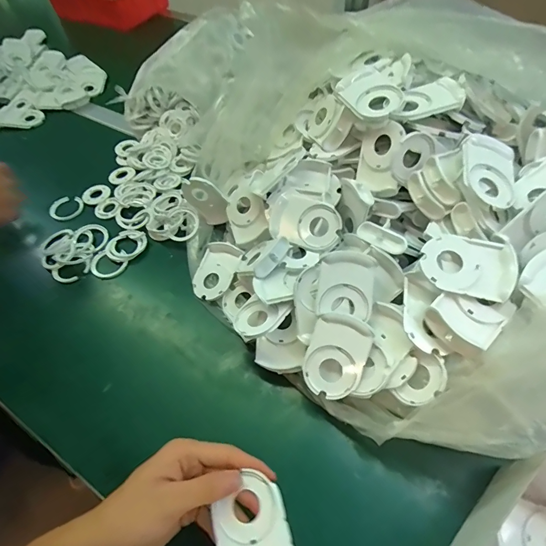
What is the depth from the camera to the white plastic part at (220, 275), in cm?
49.8
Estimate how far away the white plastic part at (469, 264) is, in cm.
34.5
